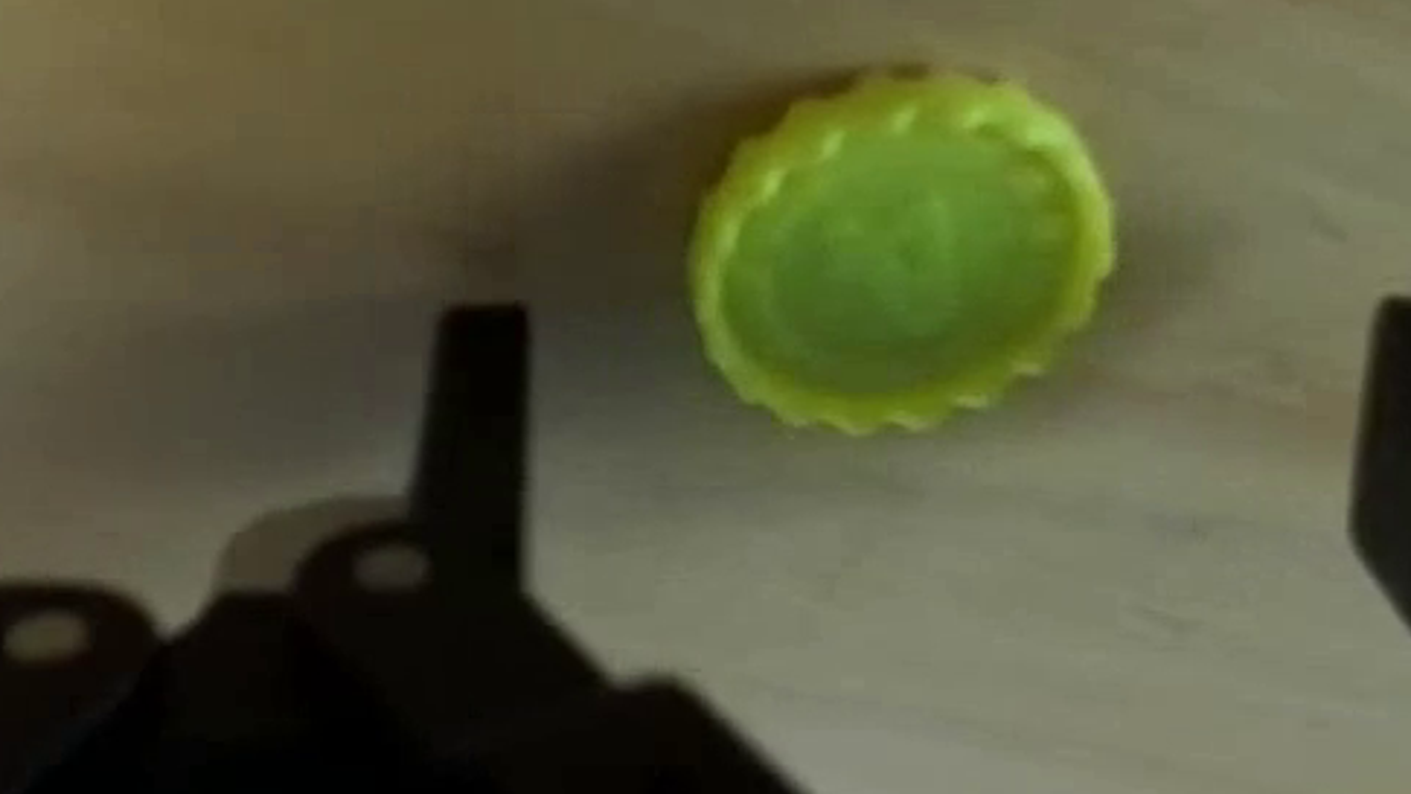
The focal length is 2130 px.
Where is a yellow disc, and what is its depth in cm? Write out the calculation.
Location: (903, 242)
Edges: (699, 318), (1100, 185)
Size in pixels = √((1100 - 699)² + (318 - 185)²) = 422 px
True size ≈ 3.1 cm
Distance = focal length × true size / size in pixels = 2130 × 3.1 / 422 = 15.6 cm
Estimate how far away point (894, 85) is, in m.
0.155
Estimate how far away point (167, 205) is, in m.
0.155
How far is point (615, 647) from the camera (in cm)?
19.3
